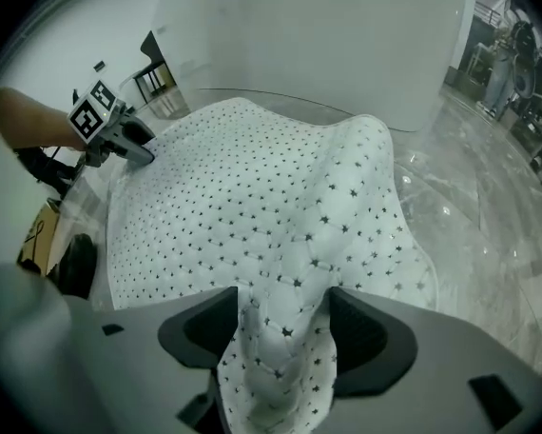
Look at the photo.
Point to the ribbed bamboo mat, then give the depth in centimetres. Not in this picture
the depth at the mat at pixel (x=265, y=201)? 14.8 centimeters
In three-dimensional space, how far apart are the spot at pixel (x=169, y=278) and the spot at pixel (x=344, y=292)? 15.8 centimeters
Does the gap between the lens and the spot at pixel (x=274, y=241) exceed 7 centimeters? Yes
